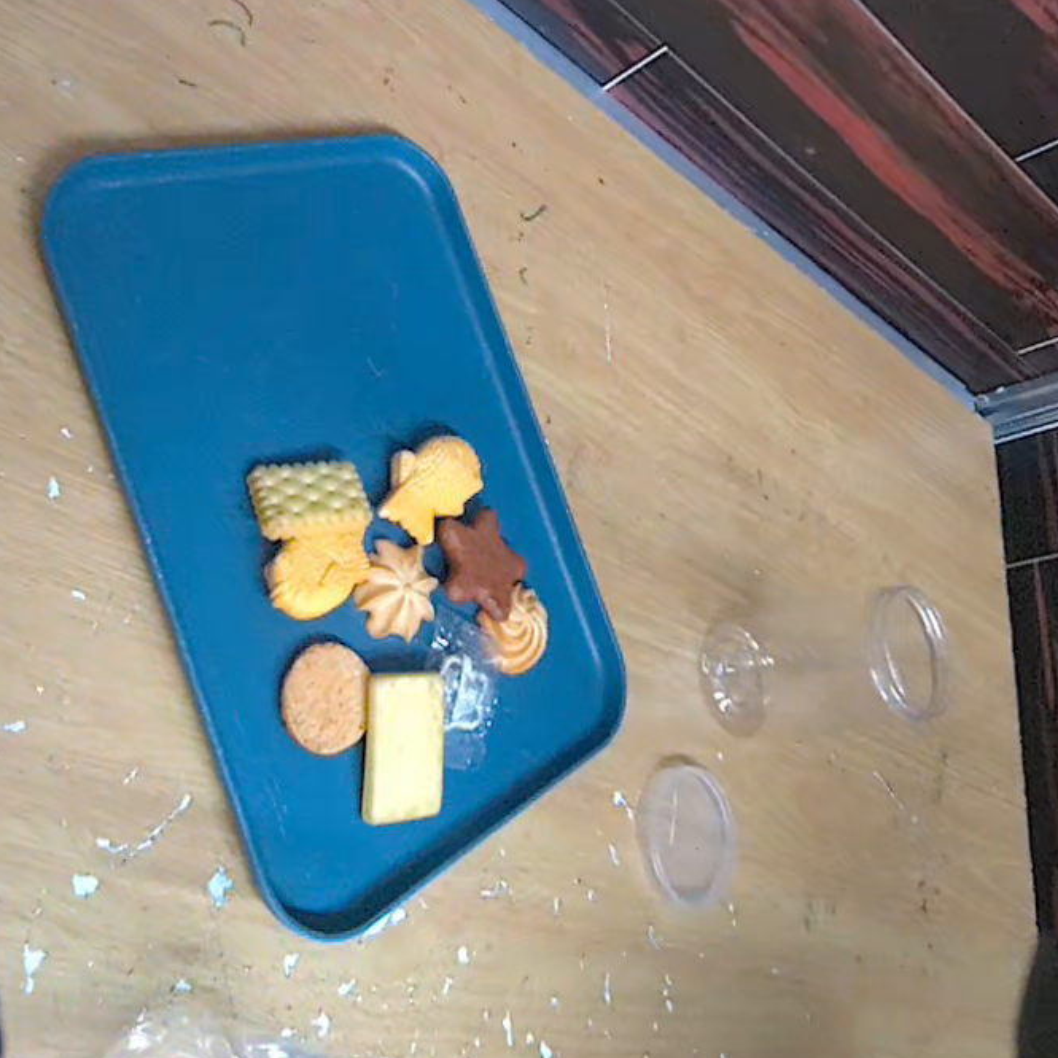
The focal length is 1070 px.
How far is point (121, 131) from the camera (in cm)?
46.1
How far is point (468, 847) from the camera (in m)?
0.46
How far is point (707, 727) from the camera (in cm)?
59.8
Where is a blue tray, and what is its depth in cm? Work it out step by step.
Location: (277, 303)
Endpoints: (229, 147), (466, 849)
Apparent span = sqrt((466 - 229)**2 + (849 - 147)**2) = 741 px
Actual span ~ 31.3 cm
Distance = focal length * actual span / apparent span = 1070 * 31.3 / 741 = 45.2 cm
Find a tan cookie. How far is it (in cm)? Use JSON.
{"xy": [330, 673], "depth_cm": 44.0}
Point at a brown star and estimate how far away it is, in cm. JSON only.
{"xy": [478, 560], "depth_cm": 49.7}
